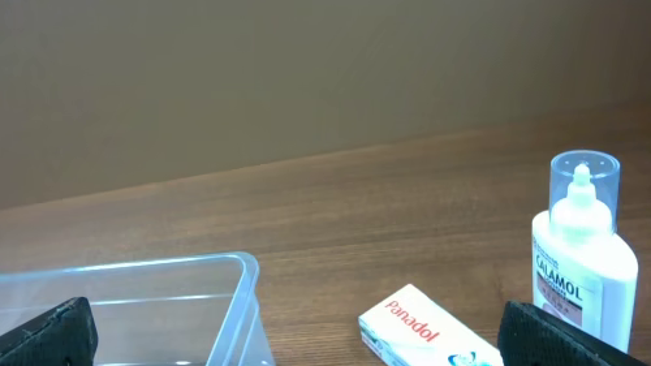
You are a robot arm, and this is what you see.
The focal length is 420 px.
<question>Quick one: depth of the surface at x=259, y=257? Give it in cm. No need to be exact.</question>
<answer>44</answer>
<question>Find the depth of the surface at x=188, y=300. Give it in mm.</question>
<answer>302</answer>
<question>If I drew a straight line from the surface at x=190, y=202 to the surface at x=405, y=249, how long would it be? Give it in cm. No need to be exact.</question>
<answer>32</answer>
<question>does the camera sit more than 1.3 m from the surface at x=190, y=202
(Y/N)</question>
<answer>N.</answer>
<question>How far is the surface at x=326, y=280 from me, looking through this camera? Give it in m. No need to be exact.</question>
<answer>0.39</answer>
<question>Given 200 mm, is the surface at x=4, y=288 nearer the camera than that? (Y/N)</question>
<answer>N.</answer>
